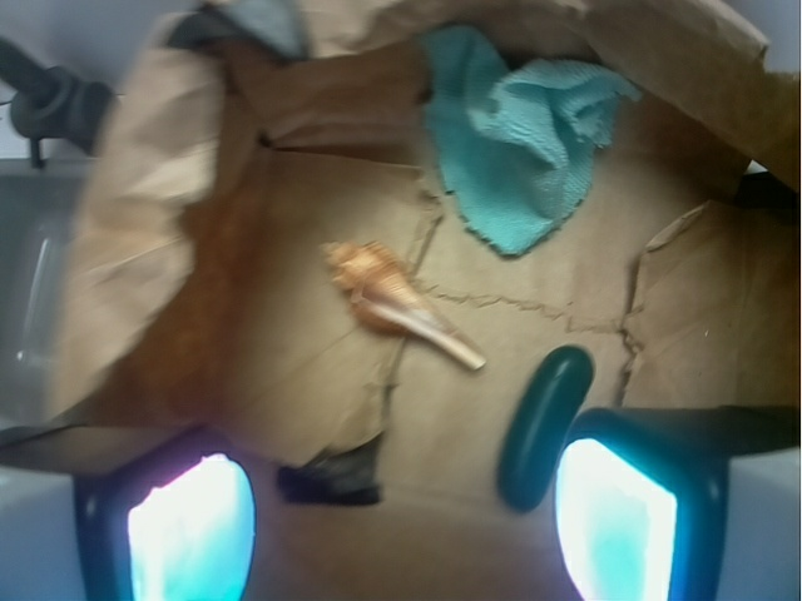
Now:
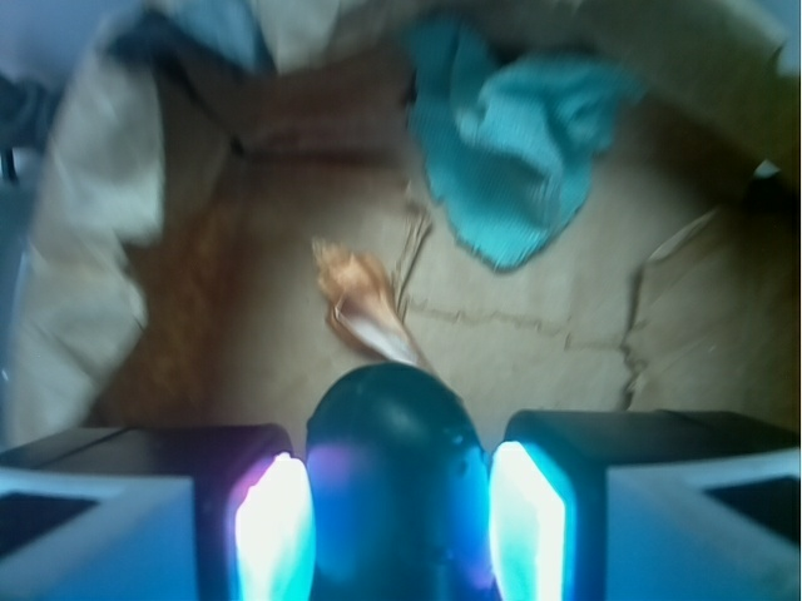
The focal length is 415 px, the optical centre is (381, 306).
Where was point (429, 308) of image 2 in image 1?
[439, 292]
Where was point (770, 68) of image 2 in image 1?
[757, 65]
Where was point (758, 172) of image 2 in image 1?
[749, 170]
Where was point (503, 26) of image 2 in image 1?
[513, 31]
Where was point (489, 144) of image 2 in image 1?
[499, 140]
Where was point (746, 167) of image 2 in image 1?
[736, 165]
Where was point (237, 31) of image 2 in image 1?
[282, 27]
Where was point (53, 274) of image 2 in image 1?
[106, 238]
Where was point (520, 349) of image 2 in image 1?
[524, 332]
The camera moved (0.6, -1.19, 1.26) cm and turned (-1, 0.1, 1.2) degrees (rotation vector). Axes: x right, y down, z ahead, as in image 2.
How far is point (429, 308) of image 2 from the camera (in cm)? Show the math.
Match in image 1: (439, 292)
Lens distortion: small
Without the rotation = (439, 292) rotated by (1, -0.1, -1.2) degrees = (438, 284)
Disparity in y = 284 - 308 = -24 px
Pixels from centre = 284 - 306 = -22 px
Depth = (focal length * move down - pixels from centre * move ahead) / disparity = (415 * (-1.19) - (-22) * 1.26) / (-24) = (-493.85 - (-27.72)) / (-24) = -466.13 / (-24) = 19.4 cm
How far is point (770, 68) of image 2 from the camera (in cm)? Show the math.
Match in image 1: (757, 65)
Lens distortion: too large to triangulate
Depth by eye ≈ 10.5 cm
